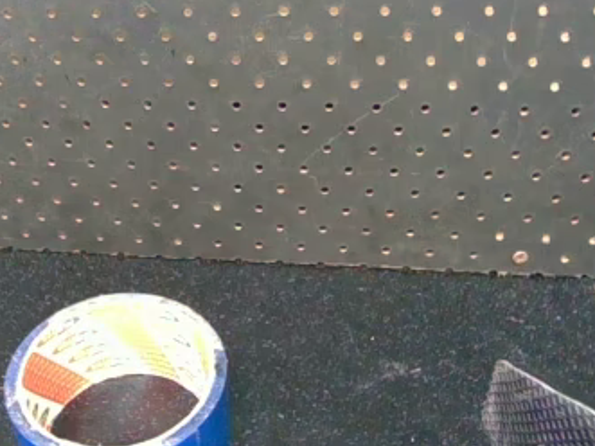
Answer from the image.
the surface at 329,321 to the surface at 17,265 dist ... 204 mm
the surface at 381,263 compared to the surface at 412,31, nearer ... the surface at 412,31
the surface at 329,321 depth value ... 335 mm
